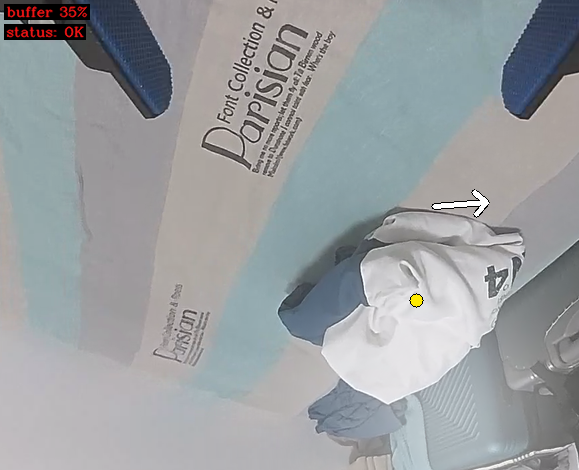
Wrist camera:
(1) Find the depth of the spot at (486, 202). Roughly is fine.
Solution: approximately 52 centimeters
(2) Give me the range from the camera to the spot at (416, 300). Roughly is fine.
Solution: approximately 51 centimeters
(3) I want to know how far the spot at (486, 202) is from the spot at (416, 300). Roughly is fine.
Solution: approximately 17 centimeters
